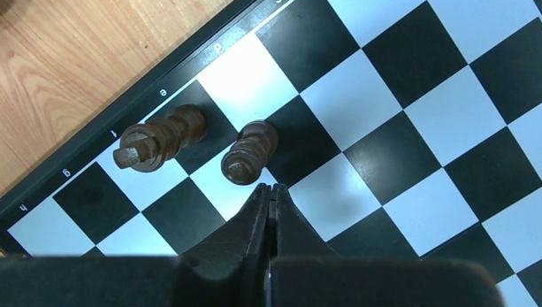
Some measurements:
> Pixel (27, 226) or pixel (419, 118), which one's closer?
pixel (419, 118)
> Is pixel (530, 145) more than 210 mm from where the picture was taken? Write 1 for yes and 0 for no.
0
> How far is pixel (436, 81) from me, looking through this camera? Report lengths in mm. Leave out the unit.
154
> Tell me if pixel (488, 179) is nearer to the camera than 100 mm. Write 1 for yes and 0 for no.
0
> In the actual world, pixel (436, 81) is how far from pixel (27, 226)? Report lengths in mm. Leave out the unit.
205
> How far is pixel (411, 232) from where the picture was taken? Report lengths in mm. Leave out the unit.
173
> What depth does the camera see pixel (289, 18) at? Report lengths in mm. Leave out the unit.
153
